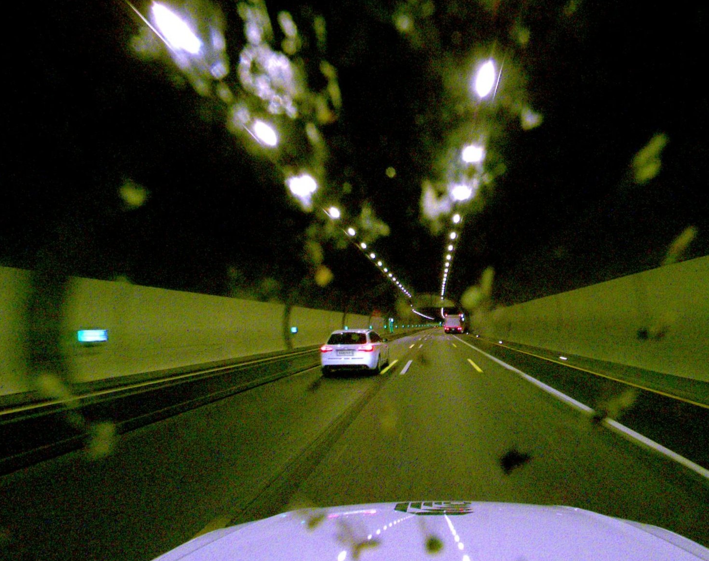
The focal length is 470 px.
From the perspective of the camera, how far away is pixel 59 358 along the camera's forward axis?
548 inches

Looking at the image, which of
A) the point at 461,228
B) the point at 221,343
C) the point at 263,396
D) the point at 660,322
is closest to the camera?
the point at 263,396

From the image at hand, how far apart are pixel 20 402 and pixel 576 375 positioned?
13201 millimetres

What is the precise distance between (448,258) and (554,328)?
59.0ft

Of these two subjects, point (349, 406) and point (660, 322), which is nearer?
point (349, 406)

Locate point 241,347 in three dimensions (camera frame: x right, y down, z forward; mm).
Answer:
(-5630, 3478, 25535)

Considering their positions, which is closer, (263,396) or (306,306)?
(263,396)

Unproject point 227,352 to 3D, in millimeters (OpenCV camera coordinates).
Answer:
(-5889, 3475, 23635)

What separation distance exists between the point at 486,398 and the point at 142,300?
1304 centimetres

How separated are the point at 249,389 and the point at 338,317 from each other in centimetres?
3797

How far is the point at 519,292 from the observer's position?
32.8 metres

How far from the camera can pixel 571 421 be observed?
664 centimetres

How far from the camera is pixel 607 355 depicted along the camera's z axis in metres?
16.0

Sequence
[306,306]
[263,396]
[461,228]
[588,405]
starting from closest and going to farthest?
[588,405]
[263,396]
[461,228]
[306,306]

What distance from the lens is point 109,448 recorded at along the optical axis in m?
6.50

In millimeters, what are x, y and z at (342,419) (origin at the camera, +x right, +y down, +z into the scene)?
(-144, 2235, 7591)

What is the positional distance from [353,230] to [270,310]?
699cm

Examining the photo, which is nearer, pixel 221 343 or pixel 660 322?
pixel 660 322

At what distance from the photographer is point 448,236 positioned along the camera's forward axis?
33058 mm

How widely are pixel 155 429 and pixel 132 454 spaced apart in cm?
145

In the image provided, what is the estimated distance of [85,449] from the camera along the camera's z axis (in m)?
6.47

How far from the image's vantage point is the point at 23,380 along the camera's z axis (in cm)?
1263

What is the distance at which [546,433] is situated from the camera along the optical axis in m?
5.98
